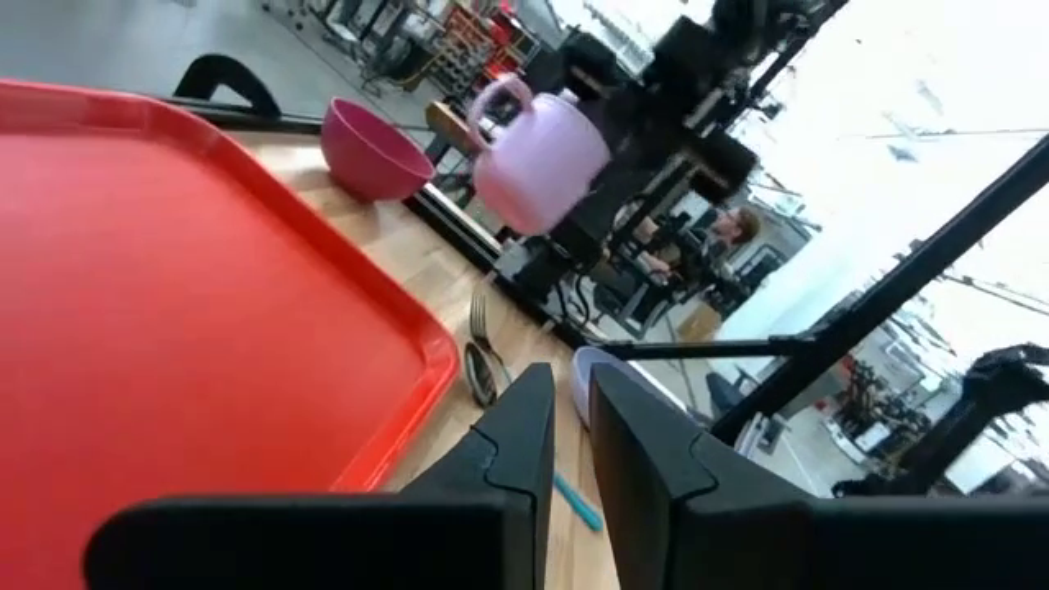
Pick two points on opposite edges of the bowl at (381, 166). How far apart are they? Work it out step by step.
Physical size ~ 12.7 cm
Opposite edges: (321, 124), (414, 191)
Apparent size = sqrt((414 - 321)**2 + (191 - 124)**2) = 115 px
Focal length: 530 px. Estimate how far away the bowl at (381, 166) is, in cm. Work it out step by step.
Depth = focal length * physical size / apparent size = 530 * 12.7 / 115 = 58.5 cm
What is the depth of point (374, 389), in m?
0.40
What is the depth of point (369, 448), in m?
0.34
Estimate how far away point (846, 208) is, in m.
4.51
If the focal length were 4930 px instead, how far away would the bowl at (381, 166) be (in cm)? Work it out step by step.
Depth = focal length * physical size / apparent size = 4930 * 12.7 / 115 = 544.4 cm
